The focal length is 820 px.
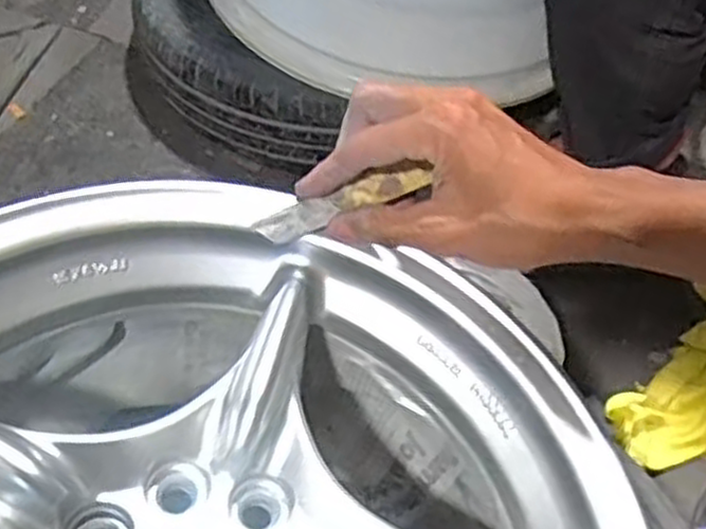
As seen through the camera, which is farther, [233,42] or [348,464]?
[233,42]

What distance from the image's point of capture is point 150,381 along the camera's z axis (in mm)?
509

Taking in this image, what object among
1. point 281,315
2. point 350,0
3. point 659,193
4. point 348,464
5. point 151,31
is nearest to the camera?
point 659,193

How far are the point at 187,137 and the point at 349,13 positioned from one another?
282 millimetres

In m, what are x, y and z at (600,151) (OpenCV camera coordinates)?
(0.232, -0.106, 0.763)

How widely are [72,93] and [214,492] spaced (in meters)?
0.786

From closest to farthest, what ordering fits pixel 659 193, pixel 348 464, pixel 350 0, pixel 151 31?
pixel 659 193 < pixel 348 464 < pixel 350 0 < pixel 151 31

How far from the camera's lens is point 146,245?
1.439ft

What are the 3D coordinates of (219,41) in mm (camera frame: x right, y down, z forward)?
(-140, -235, 872)

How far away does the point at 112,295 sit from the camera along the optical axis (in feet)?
1.464

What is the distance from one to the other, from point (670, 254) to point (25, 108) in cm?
86.4

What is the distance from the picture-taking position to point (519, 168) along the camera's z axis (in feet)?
1.247

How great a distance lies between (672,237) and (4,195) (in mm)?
777

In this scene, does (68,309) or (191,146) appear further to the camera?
(191,146)

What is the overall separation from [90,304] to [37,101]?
26.35 inches

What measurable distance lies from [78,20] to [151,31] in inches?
9.83

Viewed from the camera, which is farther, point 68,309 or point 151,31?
point 151,31

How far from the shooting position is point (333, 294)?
45.5cm

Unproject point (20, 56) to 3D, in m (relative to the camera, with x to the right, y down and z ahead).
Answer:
(-0.424, -0.266, 1.065)

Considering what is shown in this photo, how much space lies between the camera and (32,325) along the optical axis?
1.422 feet

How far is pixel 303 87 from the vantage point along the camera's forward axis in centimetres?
84.8

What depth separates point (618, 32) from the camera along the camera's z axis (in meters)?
0.616

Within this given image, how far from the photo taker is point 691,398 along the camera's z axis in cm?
75.5
